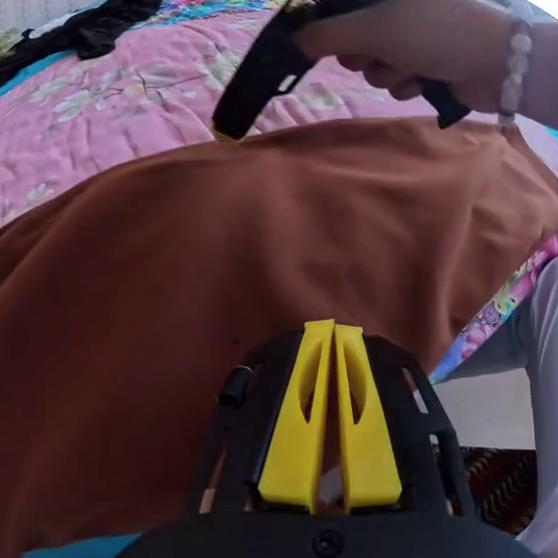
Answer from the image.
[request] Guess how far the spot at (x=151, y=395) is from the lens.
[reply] It's about 157 millimetres away.
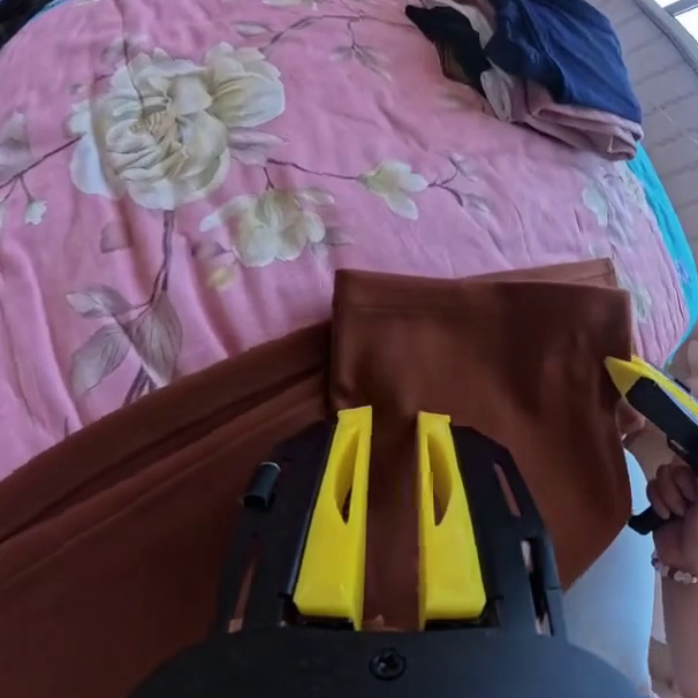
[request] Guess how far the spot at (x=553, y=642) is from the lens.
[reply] It's about 33 millimetres away.
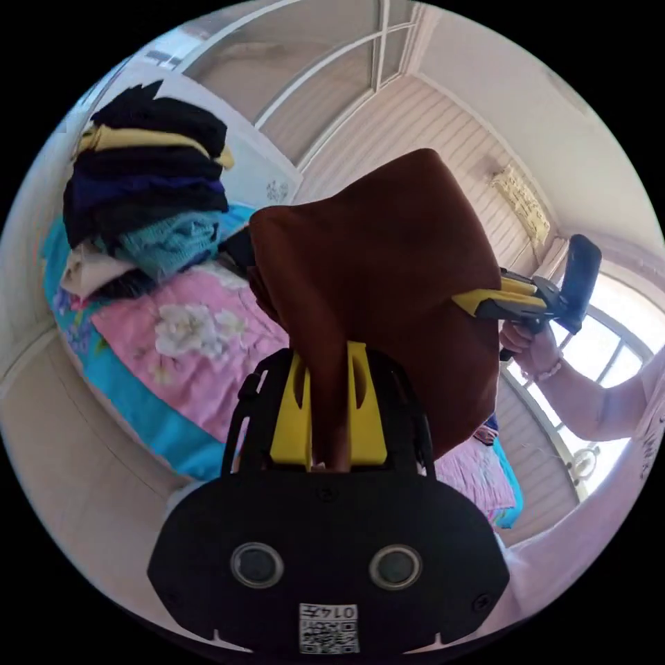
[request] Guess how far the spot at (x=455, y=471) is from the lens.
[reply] It's about 434 millimetres away.
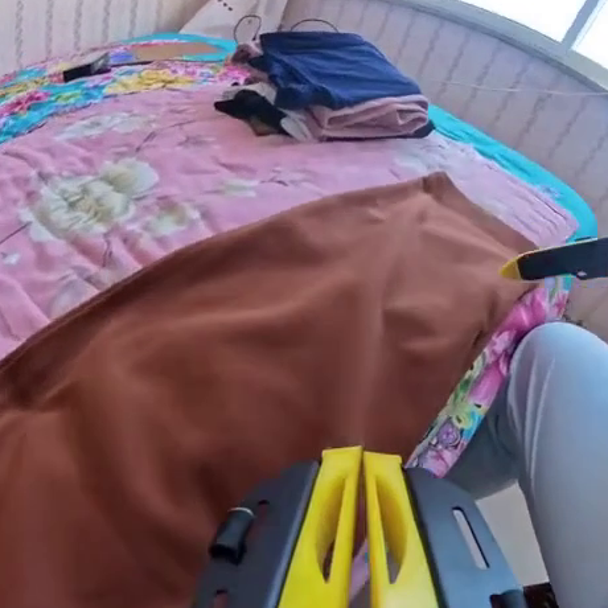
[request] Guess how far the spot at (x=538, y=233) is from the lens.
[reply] It's about 573 millimetres away.
